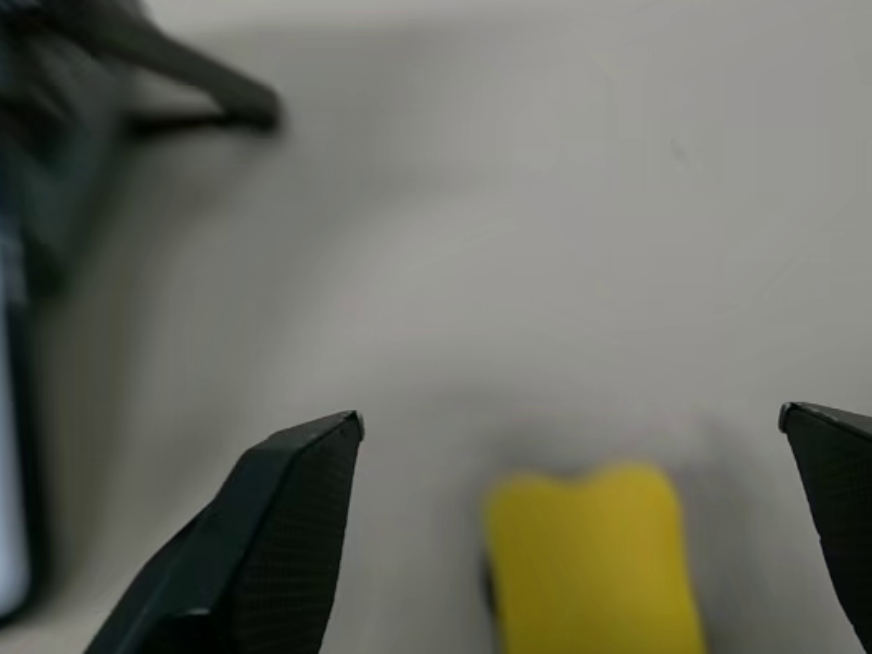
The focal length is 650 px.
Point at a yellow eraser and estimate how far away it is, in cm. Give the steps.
Location: (602, 615)
Opposite edges: (500, 633), (698, 613)
Apparent size = √((698 - 500)² + (633 - 613)²) = 199 px
Physical size ≈ 3.3 cm
Distance = focal length · physical size / apparent size = 650 · 3.3 / 199 = 10.8 cm
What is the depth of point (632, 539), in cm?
11.2
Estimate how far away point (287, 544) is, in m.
0.071
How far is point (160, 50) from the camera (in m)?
0.138
